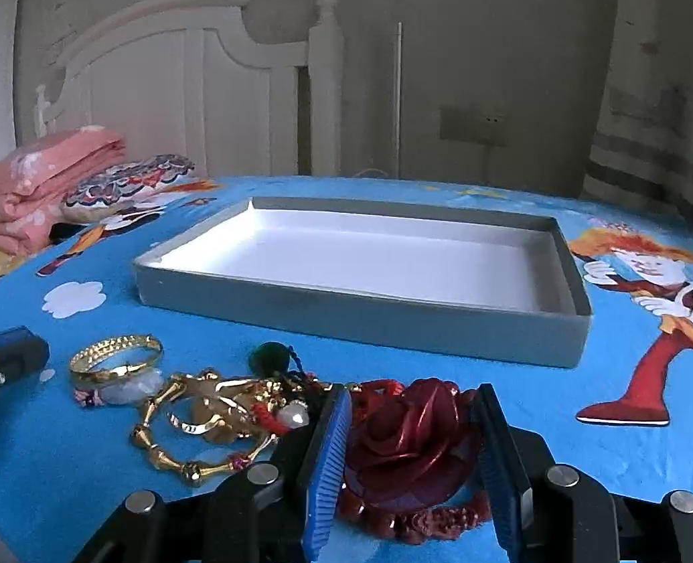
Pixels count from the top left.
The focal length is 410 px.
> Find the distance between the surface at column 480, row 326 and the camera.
199 mm.
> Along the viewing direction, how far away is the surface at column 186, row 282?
253 mm.
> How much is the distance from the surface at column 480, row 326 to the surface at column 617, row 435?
88 mm.
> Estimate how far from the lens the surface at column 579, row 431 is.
154 mm.
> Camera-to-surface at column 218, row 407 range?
165 mm.
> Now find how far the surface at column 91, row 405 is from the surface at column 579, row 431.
242 mm.
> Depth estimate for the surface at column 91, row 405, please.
183 mm.
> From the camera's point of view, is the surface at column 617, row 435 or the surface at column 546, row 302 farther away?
The surface at column 546, row 302.
